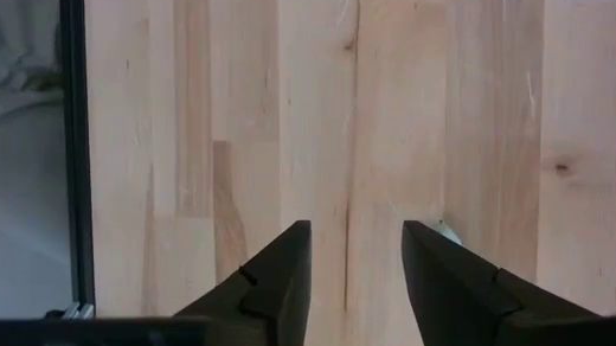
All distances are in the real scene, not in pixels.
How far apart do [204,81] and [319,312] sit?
15.0 centimetres

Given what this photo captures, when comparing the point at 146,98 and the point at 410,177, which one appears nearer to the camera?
the point at 410,177

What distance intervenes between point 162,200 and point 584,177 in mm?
233

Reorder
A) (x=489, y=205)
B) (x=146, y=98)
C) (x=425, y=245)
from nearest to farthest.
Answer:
1. (x=425, y=245)
2. (x=489, y=205)
3. (x=146, y=98)

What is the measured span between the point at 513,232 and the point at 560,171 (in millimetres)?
36

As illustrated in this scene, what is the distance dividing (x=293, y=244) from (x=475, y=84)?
0.458 ft

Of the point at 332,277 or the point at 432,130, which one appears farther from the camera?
the point at 332,277

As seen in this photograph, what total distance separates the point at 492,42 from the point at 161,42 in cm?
18.9

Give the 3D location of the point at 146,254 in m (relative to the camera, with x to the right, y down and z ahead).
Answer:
(-0.105, 0.053, 0.256)

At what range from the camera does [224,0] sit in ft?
0.737

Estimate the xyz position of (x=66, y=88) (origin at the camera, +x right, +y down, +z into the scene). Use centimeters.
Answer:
(-16.5, -5.8, 27.1)

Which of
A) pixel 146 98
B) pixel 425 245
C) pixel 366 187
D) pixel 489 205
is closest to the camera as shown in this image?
pixel 425 245

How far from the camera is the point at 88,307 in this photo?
272mm

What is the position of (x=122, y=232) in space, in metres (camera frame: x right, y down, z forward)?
(-0.123, 0.040, 0.261)

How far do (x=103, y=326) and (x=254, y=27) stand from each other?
208 millimetres

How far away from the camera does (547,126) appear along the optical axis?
0.172 metres

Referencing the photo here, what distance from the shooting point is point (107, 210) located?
0.867ft

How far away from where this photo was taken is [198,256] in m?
0.242

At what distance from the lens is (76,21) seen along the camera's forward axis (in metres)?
0.263

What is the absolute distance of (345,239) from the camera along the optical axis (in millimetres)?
209

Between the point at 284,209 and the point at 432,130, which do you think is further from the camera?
the point at 284,209

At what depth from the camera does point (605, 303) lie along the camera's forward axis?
6.57 inches

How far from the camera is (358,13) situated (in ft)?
0.652
